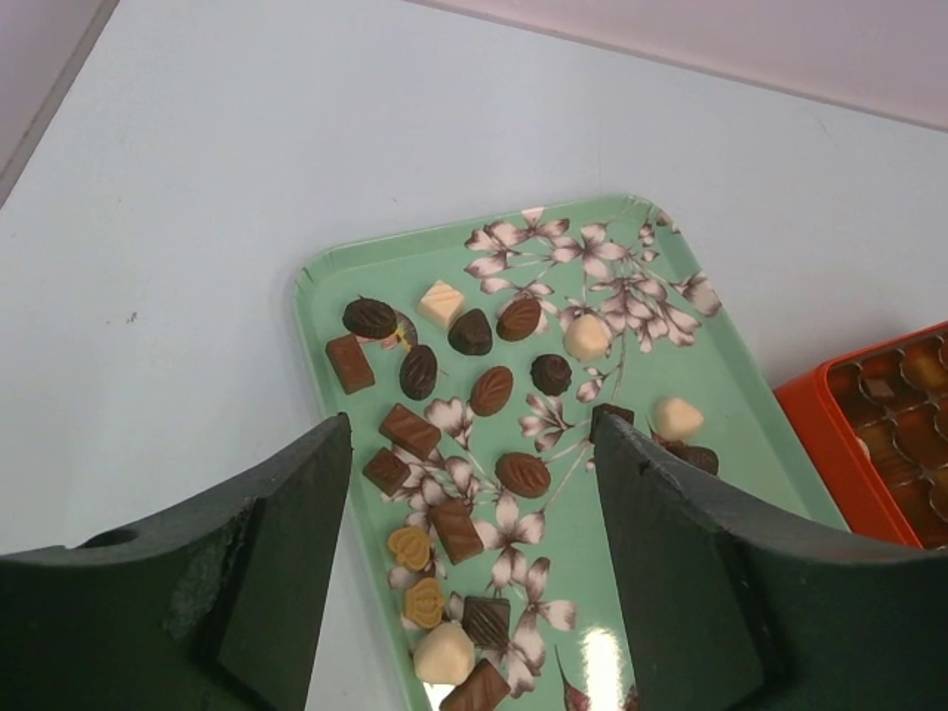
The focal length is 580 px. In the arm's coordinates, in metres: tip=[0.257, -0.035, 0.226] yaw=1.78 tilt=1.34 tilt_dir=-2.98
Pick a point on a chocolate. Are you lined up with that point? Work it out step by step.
Chocolate: pixel (344, 351)
Spot straight below the gripper: (412, 547)
Error right in the image ≈ -0.049 m
Error up in the image ≈ 0.119 m
Image right, in the arm's axes = (cos(yaw), sin(yaw)) = (cos(1.78), sin(1.78)) = (-0.208, 0.978)
Image up, in the arm's axes = (-sin(yaw), cos(yaw)) = (-0.978, -0.208)
Move = error right × image right + error up × image up = -0.049 × (-0.208, 0.978) + 0.119 × (-0.978, -0.208) = (-0.106, -0.073) m
Goal = tip + move = (0.257, -0.035) + (-0.106, -0.073) = (0.151, -0.108) m
Length of the move = √((-0.106)² + (-0.073)²) = 0.129 m
Lined up (within 0.02 m)? 0.129 ≥ 0.02, so no
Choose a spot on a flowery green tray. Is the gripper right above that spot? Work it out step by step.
Flowery green tray: pixel (611, 258)
Spot straight below the gripper: (412, 547)
Error right in the image ≈ 0.148 m
Error up in the image ≈ 0.224 m
Image right, in the arm's axes = (cos(yaw), sin(yaw)) = (cos(1.78), sin(1.78)) = (-0.208, 0.978)
Image up, in the arm's axes = (-sin(yaw), cos(yaw)) = (-0.978, -0.208)
Move = error right × image right + error up × image up = 0.148 × (-0.208, 0.978) + 0.224 × (-0.978, -0.208) = (-0.250, 0.098) m
Goal = tip + move = (0.257, -0.035) + (-0.250, 0.098) = (0.007, 0.063) m
Length of the move = √((-0.250)² + 0.098²) = 0.269 m
Lined up (within 0.02 m)? 0.269 ≥ 0.02, so no
